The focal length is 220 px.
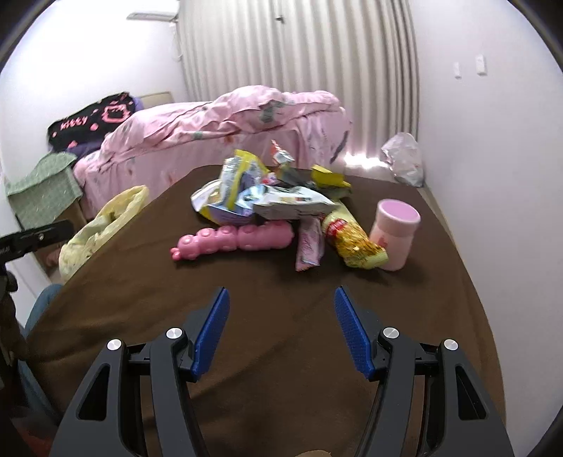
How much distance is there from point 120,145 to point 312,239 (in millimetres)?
1038

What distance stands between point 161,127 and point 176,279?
667mm

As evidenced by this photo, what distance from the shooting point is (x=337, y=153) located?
3.995 feet

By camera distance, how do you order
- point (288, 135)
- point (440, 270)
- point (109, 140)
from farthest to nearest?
point (109, 140) → point (288, 135) → point (440, 270)

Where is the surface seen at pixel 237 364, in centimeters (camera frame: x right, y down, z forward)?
(-3.4, 9.8, 14.4)

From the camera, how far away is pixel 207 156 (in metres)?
0.611

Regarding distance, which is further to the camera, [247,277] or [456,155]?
[456,155]

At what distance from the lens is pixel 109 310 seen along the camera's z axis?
0.171 meters

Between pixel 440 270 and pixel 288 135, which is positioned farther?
pixel 288 135

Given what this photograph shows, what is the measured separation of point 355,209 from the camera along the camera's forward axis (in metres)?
0.343

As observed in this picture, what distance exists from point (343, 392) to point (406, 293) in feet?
0.413

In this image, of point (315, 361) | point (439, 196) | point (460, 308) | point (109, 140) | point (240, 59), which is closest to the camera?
point (315, 361)

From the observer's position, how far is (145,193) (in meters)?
0.356

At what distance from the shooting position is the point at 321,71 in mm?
1718

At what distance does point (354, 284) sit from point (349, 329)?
128mm

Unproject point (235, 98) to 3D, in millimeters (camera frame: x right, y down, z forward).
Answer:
(-128, -383, 507)

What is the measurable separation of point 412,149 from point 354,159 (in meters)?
0.712

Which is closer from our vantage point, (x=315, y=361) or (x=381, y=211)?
(x=315, y=361)

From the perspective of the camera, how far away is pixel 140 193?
346 mm

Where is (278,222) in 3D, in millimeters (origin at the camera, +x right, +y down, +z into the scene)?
(-5, -16, 247)

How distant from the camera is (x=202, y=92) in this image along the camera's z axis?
223.4cm

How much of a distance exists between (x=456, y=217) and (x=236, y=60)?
2.618 metres

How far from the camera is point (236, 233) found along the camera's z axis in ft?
0.813
